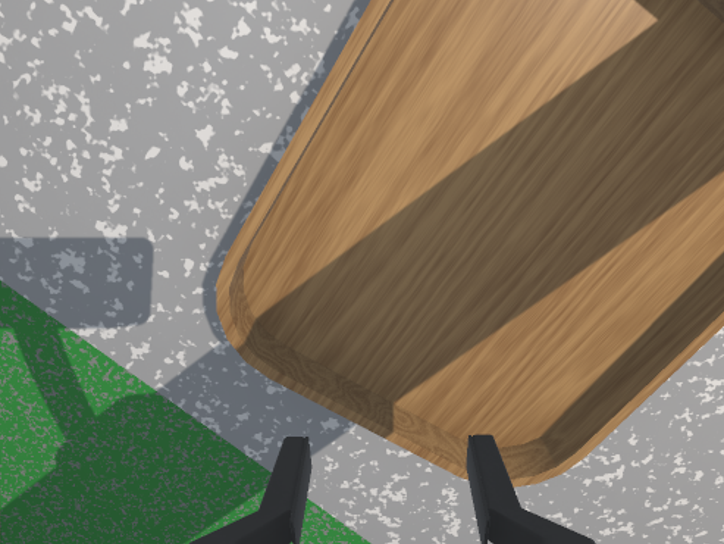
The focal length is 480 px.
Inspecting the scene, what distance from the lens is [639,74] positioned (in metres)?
0.176

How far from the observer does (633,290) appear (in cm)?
21.2

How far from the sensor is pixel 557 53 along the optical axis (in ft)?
0.573

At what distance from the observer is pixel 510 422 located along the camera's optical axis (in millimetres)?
244

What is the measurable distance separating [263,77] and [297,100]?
15mm

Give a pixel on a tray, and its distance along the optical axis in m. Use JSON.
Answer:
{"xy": [536, 183], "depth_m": 0.195}

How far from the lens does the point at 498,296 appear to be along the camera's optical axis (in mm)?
216

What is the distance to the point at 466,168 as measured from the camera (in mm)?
194

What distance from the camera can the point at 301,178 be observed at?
7.82 inches

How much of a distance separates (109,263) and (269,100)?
10.5cm

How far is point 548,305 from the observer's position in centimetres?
21.7

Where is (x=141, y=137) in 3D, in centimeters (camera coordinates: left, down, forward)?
(8.9, -5.5, 19.8)

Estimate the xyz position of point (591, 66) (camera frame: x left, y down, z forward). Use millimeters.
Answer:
(-87, -77, 176)

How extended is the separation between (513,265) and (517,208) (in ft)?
0.086
